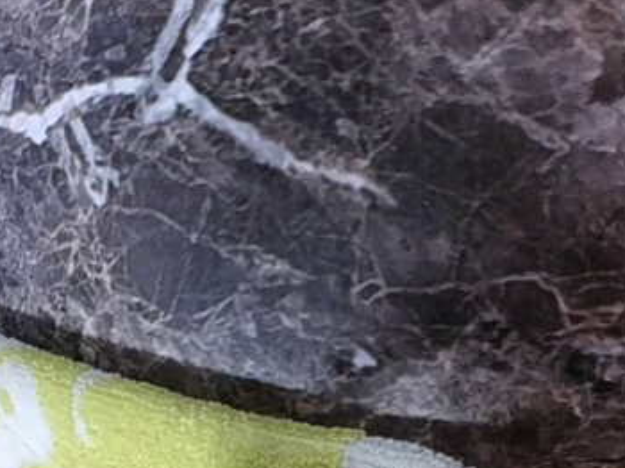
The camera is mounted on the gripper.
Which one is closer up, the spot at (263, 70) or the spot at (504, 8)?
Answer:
the spot at (504, 8)
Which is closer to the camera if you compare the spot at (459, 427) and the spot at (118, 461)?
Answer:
Looks like the spot at (459, 427).
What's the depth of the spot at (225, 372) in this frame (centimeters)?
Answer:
It's roughly 11.3 cm from the lens.
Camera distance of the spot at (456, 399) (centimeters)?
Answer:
9.0 cm, roughly.
